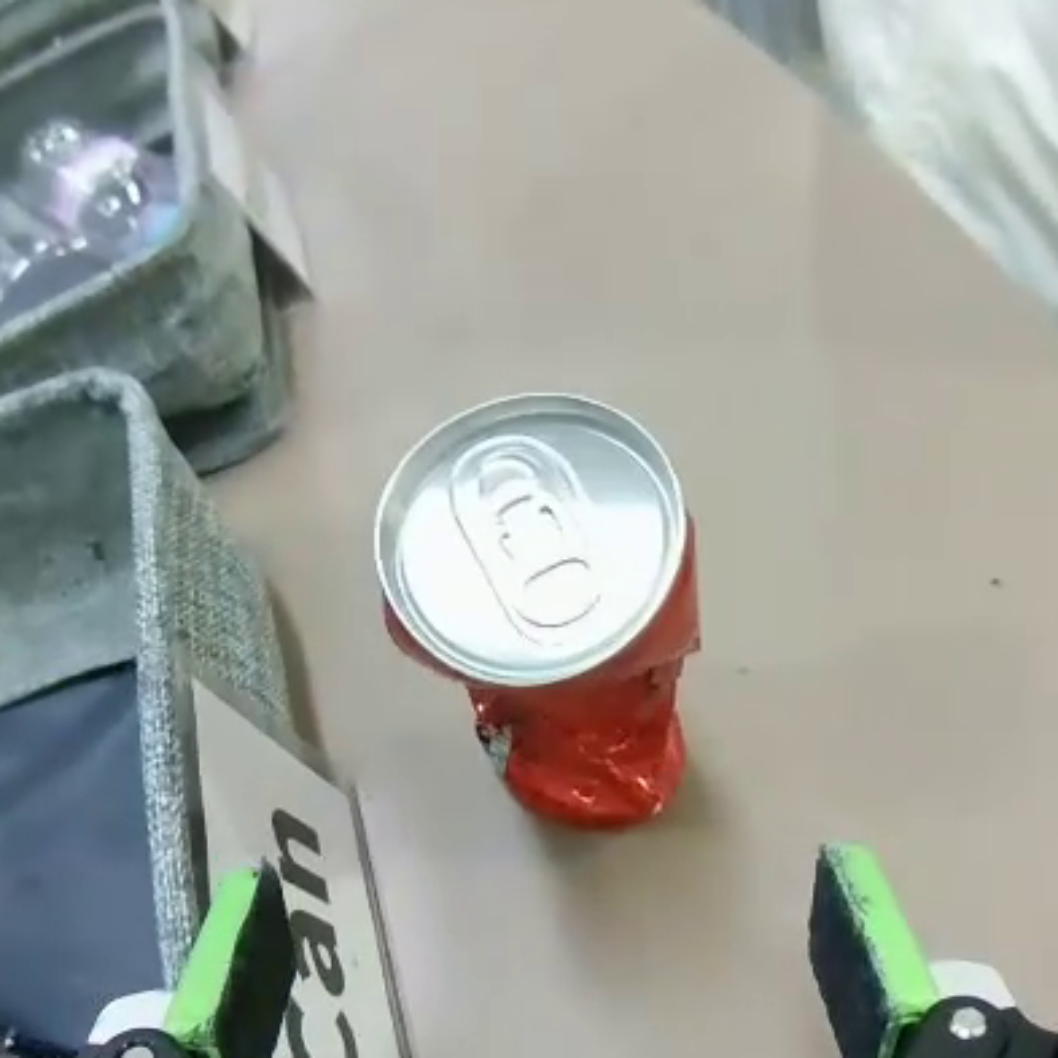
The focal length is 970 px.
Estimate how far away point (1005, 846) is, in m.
0.230
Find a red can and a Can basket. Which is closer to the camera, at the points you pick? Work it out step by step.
Red can: pixel (534, 529), depth ≈ 15.8 cm
Can basket: pixel (39, 542), depth ≈ 29.2 cm
Compare the depths: 15.8 < 29.2
Answer: red can
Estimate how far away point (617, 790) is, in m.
0.227
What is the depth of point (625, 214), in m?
0.410
